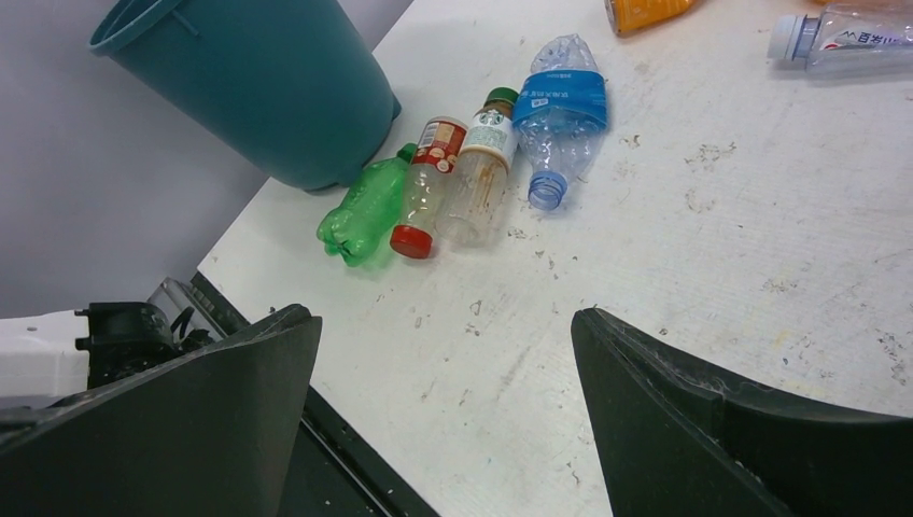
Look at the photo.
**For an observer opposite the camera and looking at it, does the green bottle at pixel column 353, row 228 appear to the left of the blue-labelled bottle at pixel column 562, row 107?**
no

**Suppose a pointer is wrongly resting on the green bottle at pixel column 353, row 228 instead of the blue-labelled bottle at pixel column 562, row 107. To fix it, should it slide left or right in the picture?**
right

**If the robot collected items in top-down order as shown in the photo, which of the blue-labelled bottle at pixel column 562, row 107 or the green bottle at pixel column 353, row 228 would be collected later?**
the green bottle

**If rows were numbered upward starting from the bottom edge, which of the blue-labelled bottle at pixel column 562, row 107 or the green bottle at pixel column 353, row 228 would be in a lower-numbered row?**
the green bottle

